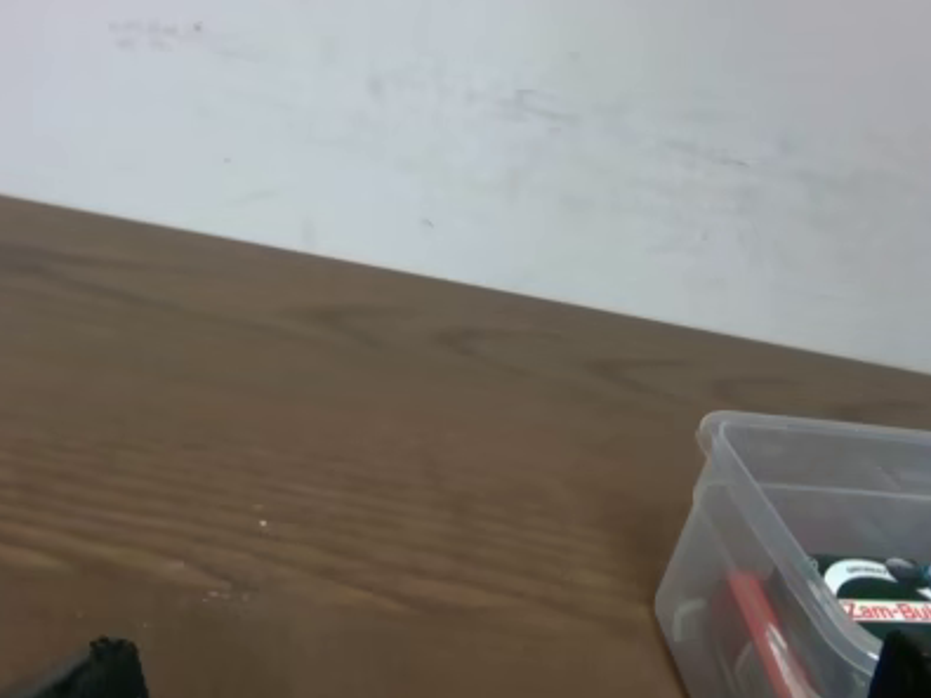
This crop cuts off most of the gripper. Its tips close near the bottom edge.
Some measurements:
**Question:** What lateral correction lines the TCP up with the container at (x=819, y=486)?
**Answer:** right by 14.8 cm

**Question:** What distance along the pointing axis separates the jaws from the container at (x=819, y=486)?
**Answer:** approx. 22.3 cm

